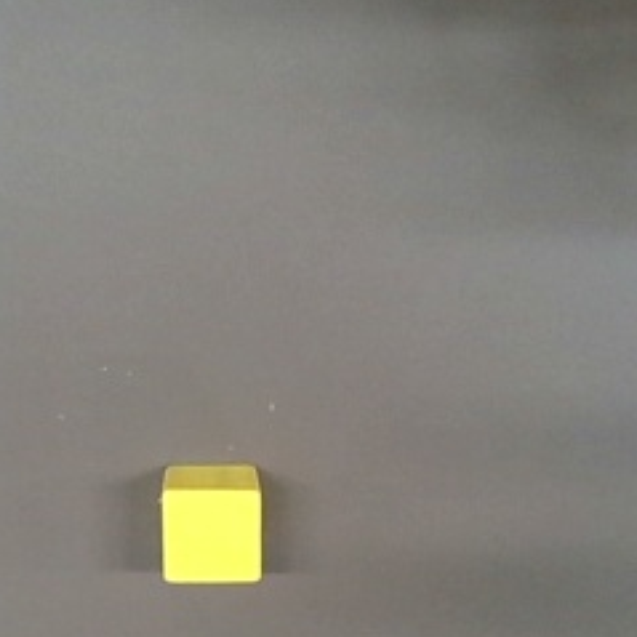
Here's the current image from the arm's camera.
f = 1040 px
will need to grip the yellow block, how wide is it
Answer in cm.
About 4.8 centimetres

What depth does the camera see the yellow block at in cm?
About 51.3 centimetres

